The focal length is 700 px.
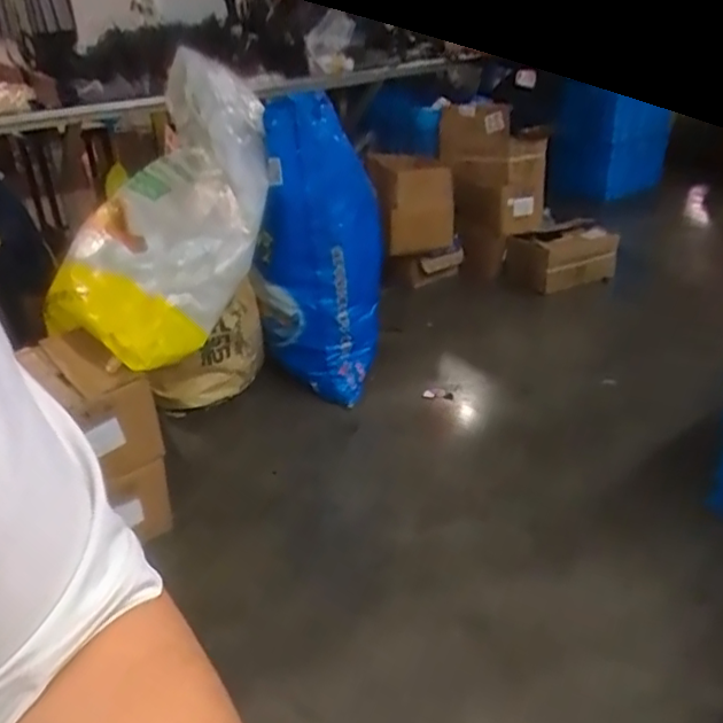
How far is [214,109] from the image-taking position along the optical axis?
1.596m

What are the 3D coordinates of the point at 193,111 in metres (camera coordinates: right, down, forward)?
(-0.386, -0.573, 1.598)

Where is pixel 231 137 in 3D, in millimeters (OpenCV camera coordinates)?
(-300, -517, 1606)

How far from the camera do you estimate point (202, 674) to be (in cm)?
25.6

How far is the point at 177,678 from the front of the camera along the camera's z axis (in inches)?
9.89

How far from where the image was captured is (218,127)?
5.221 ft

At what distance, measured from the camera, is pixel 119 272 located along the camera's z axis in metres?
1.538

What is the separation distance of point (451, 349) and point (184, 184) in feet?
3.096

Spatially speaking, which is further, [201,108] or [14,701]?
[201,108]

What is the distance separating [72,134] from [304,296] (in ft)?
3.239

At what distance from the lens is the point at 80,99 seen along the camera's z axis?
2086mm

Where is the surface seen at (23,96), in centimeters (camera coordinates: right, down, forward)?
(-103.1, -80.7, 212.5)

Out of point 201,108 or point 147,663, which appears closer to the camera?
point 147,663

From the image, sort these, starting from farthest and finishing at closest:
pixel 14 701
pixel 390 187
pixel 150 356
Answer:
pixel 390 187, pixel 150 356, pixel 14 701

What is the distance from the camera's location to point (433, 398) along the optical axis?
6.169ft

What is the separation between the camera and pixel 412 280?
7.855ft

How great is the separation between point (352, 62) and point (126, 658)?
2.711m

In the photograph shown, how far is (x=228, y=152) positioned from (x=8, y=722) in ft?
4.888

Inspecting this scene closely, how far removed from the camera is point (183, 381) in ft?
5.813

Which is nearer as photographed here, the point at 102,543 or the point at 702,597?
the point at 102,543

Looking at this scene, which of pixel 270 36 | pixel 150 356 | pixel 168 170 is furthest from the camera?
pixel 270 36

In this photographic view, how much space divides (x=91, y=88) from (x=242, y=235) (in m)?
0.935

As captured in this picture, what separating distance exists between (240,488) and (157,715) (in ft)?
5.354
